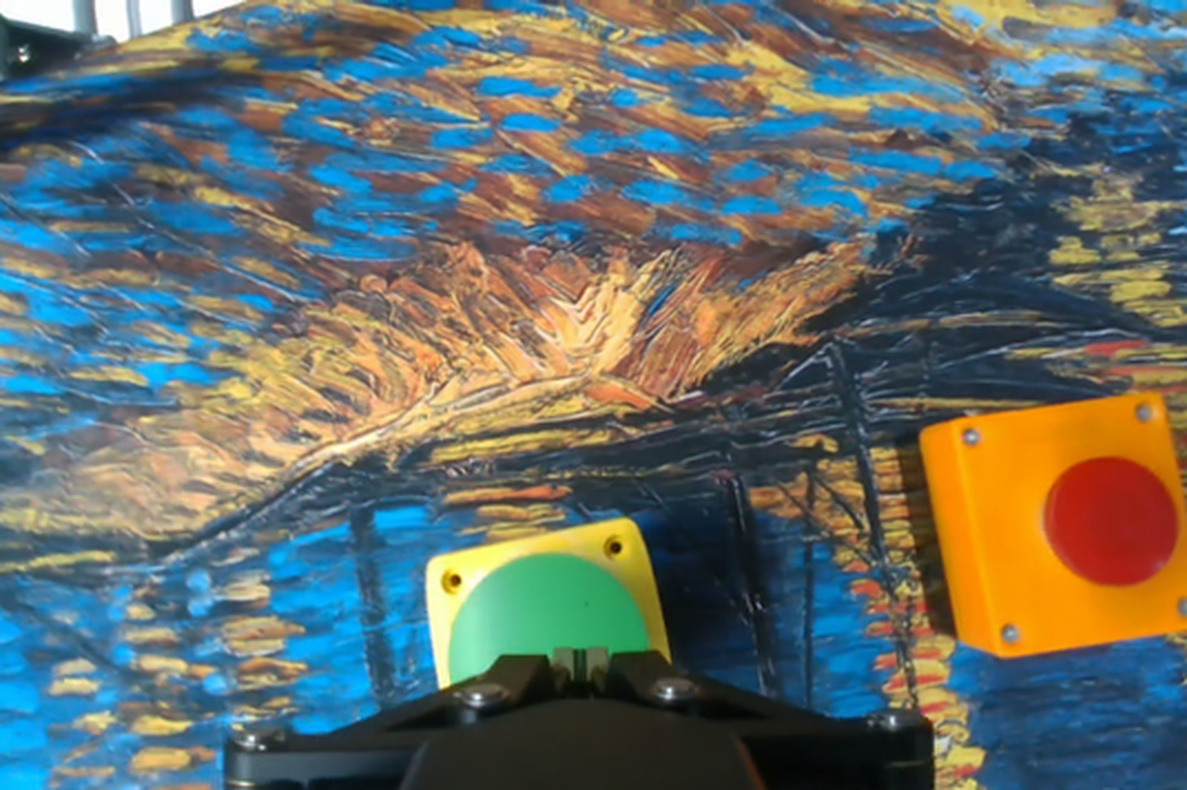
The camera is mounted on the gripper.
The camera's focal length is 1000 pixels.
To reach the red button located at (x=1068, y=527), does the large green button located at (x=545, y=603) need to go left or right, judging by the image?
Right
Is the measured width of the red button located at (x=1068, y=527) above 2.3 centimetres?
Yes
